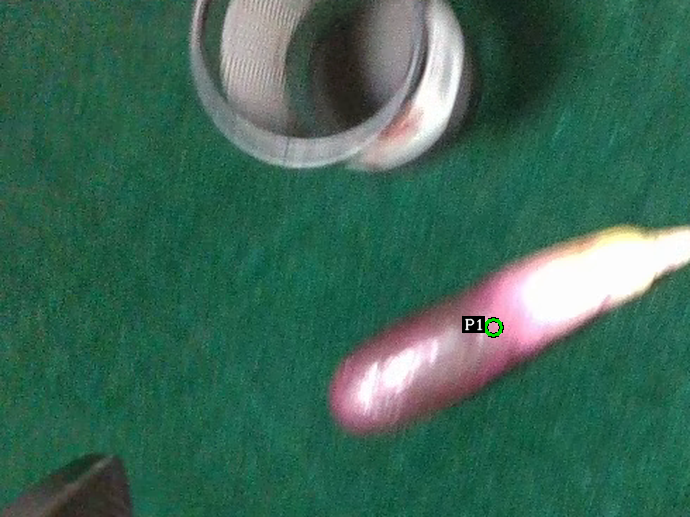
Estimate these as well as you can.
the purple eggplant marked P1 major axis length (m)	0.170
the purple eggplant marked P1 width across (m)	0.039
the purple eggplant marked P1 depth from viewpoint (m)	0.351
